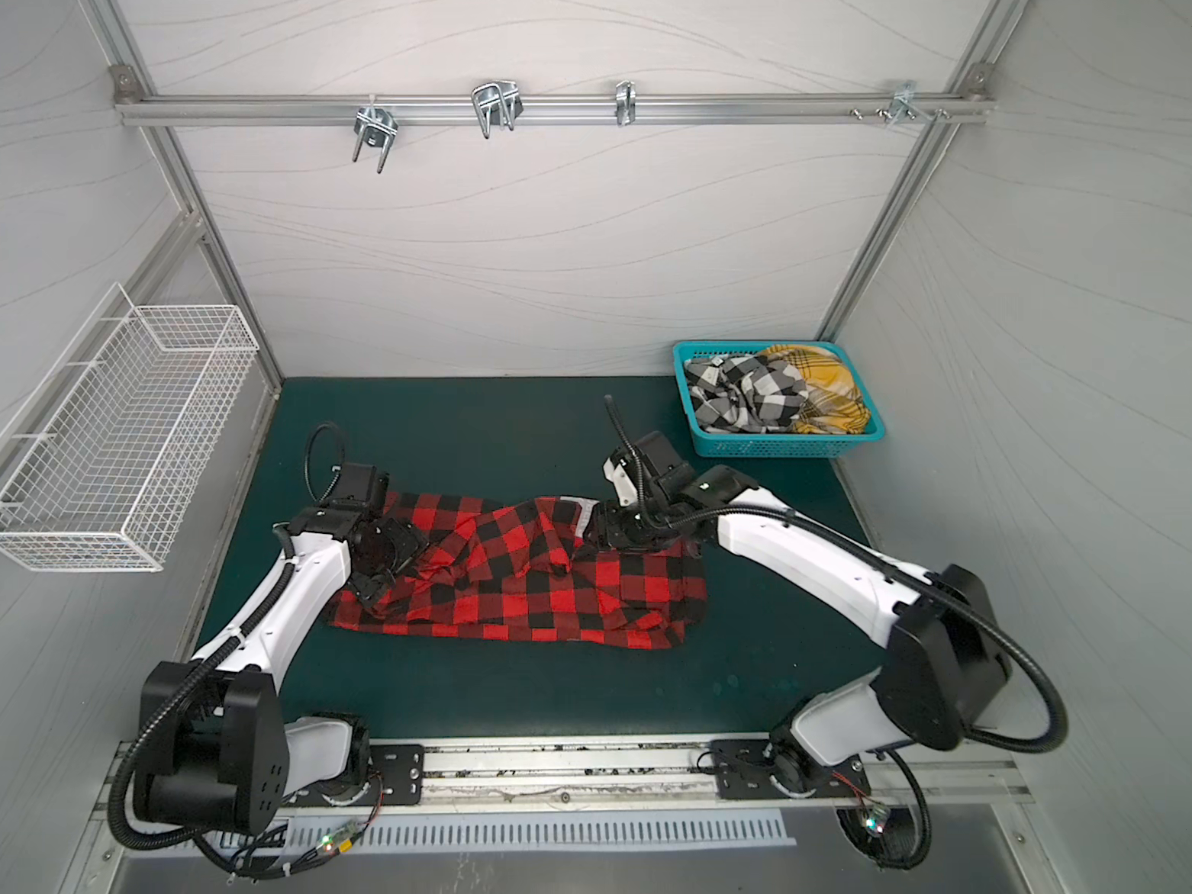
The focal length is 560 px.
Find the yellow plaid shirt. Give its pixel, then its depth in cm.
(833, 403), 105.3 cm
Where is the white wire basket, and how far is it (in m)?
(102, 467), 0.697 m
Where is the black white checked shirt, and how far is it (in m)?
(732, 393), 1.116 m
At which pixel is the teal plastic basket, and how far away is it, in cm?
(773, 400), 106.6 cm
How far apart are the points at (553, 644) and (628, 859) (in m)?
0.276
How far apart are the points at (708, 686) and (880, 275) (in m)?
0.807
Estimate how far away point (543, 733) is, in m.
0.795
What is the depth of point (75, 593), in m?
0.701
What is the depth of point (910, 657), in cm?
43.7
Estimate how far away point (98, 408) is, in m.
0.705
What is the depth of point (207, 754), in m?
0.426
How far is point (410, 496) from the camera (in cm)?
102.5
